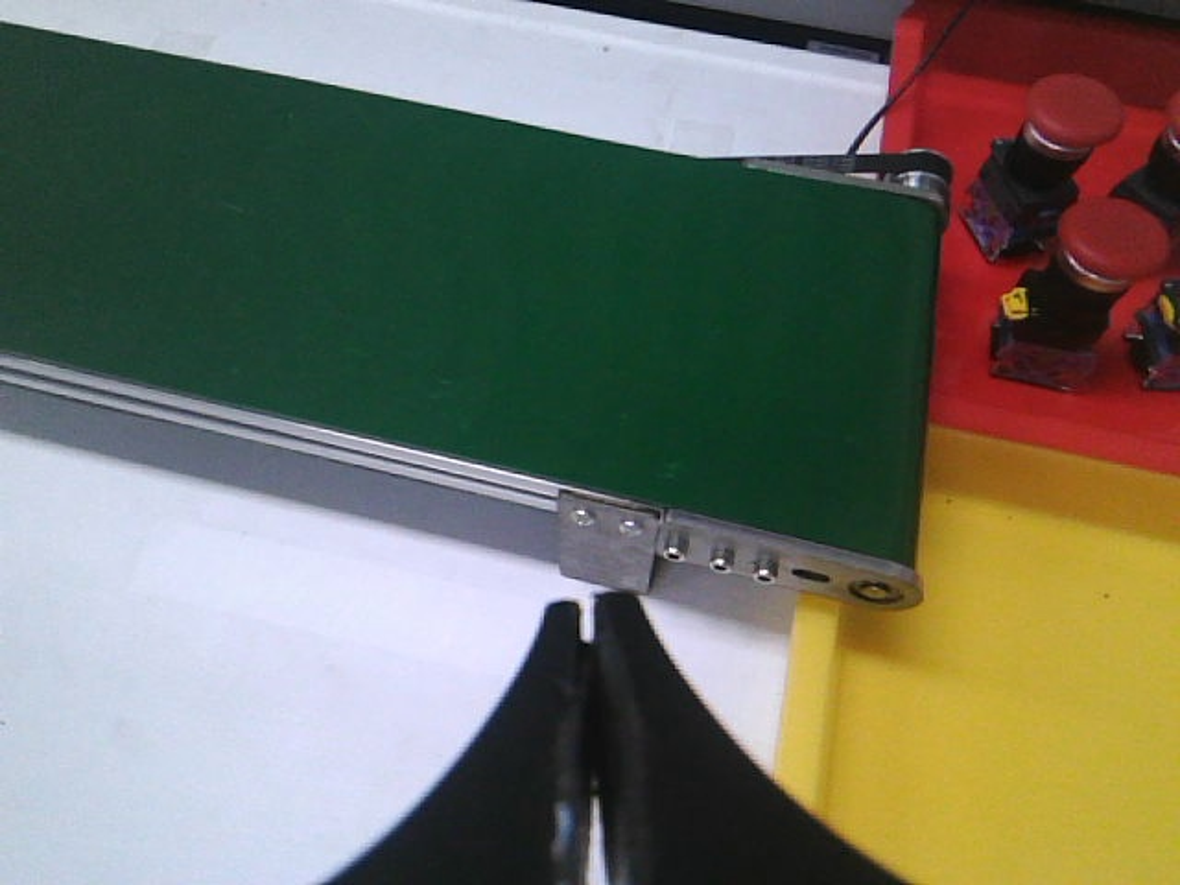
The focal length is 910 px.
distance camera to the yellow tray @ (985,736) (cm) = 31
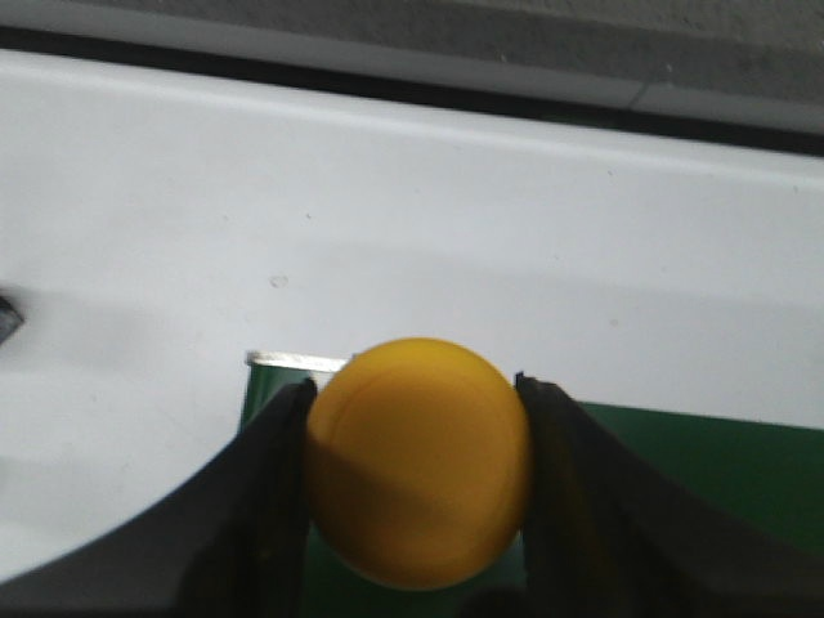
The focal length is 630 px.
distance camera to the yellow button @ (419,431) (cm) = 10
